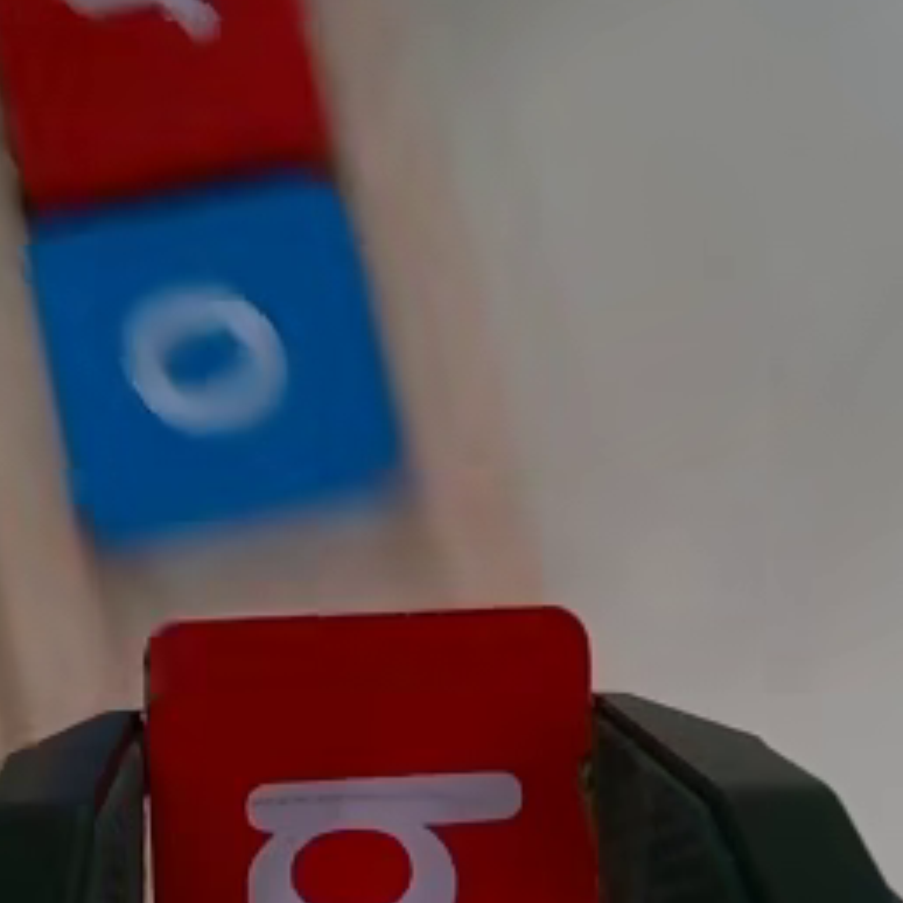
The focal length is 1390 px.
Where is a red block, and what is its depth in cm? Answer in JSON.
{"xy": [376, 862], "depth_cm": 10.0}
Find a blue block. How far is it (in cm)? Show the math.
Pixel: (204, 320)
Edges: (183, 198), (246, 517)
Apparent size = √((246 - 183)² + (517 - 198)²) = 325 px
Physical size ≈ 3.3 cm
Depth = focal length × physical size / apparent size = 1390 × 3.3 / 325 = 14.1 cm
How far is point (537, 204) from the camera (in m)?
0.149
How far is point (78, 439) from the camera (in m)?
0.138
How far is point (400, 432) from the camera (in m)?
0.139
